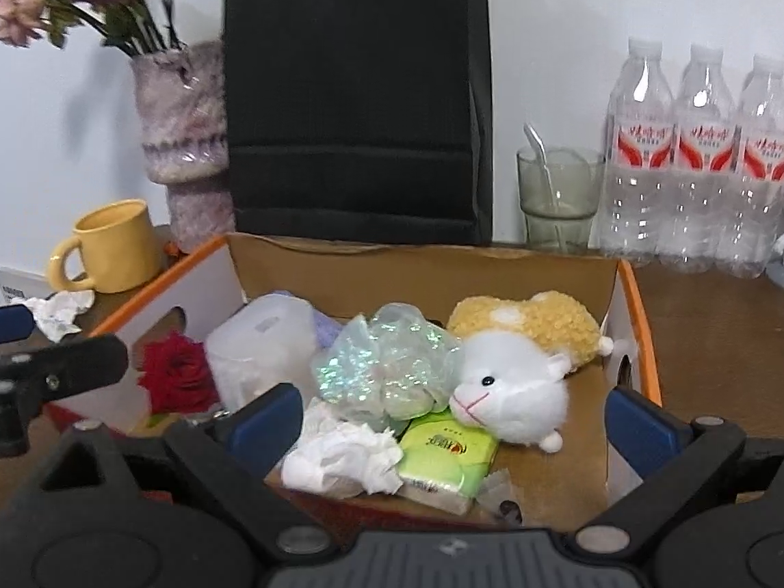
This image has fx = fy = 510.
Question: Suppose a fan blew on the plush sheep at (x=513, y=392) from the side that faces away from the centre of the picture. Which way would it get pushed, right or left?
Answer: Left

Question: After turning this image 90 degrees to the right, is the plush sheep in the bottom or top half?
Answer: Bottom

